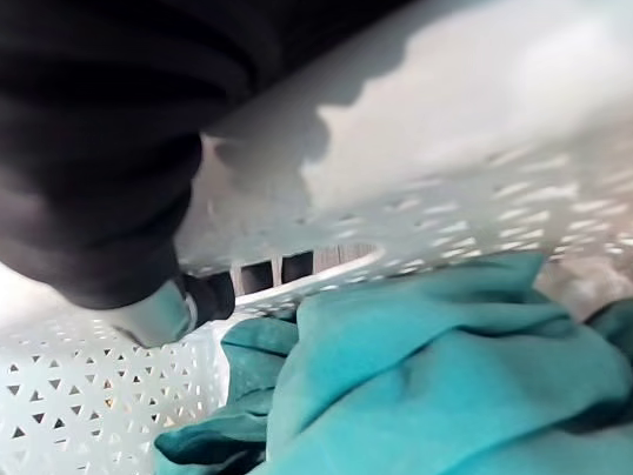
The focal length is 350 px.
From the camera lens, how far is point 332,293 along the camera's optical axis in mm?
129

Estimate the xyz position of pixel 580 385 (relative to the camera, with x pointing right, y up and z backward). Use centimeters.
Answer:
(6.3, -3.5, -8.7)

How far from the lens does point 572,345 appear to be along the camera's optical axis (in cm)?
9.6

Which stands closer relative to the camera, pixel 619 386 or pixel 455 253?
pixel 619 386

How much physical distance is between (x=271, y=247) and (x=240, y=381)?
117 millimetres

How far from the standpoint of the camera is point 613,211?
9.9 centimetres

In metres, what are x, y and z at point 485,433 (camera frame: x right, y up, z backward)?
(0.035, -0.041, -0.075)

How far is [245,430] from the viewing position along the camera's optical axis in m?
0.164

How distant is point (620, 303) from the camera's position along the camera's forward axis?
0.136 metres

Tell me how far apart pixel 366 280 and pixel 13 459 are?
169mm

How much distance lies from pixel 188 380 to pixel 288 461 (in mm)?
161

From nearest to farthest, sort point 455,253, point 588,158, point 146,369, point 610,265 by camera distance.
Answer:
point 588,158 → point 455,253 → point 610,265 → point 146,369

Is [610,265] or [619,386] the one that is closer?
[619,386]

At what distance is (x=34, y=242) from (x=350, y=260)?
8.4 centimetres

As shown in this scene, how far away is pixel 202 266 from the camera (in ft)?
0.320

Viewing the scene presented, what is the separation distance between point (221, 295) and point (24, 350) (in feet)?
0.349

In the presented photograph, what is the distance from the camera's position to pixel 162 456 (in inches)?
6.41

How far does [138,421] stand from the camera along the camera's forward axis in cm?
18.6

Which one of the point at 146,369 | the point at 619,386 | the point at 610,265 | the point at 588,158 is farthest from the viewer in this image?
the point at 146,369

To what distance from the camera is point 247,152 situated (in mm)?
66

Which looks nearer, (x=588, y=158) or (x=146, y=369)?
(x=588, y=158)

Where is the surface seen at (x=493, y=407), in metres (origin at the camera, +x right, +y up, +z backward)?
(0.038, -0.037, -0.078)

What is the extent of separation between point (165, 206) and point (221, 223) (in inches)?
0.93
